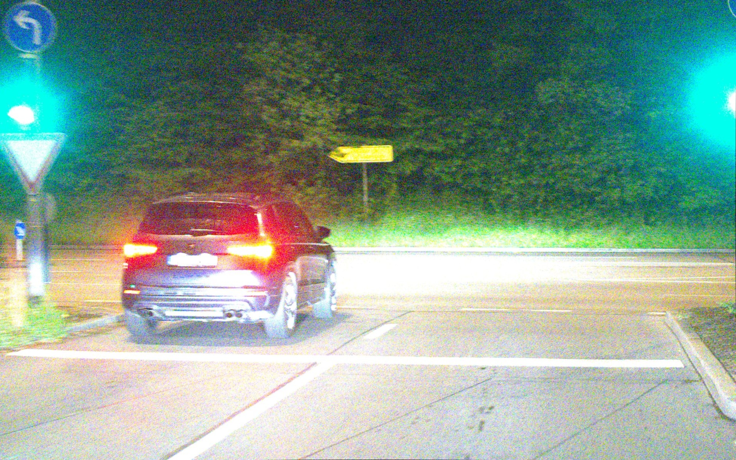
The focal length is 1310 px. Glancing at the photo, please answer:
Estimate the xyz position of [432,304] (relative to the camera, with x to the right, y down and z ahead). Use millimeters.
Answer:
(986, 1162, 19361)

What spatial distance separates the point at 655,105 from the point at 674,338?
27553 millimetres

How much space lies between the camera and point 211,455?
25.8ft

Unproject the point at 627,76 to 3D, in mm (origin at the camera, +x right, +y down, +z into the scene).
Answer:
(8405, -4761, 42140)

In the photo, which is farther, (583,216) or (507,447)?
(583,216)

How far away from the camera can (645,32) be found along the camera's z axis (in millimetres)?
38580

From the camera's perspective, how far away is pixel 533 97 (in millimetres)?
43397

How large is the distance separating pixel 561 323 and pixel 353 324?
8.40 ft

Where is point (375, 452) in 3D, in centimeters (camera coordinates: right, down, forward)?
(6, 138, 800)

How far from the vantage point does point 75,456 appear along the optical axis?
7.85 metres

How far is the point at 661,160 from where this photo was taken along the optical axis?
39586 millimetres

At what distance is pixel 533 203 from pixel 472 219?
2.45 meters

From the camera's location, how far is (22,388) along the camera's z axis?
34.2ft

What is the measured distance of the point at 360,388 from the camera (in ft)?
34.9

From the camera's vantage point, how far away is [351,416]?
9389mm

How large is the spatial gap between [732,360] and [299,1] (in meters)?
34.6

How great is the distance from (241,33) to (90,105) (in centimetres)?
580

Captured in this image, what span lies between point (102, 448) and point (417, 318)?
9178 millimetres

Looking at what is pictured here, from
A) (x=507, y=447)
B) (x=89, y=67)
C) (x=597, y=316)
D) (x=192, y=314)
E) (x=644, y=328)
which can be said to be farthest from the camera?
(x=89, y=67)

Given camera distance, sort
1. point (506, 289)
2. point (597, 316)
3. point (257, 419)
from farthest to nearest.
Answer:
1. point (506, 289)
2. point (597, 316)
3. point (257, 419)

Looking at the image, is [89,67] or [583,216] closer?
[583,216]

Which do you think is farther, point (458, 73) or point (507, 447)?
point (458, 73)

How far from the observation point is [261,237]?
13.5 m
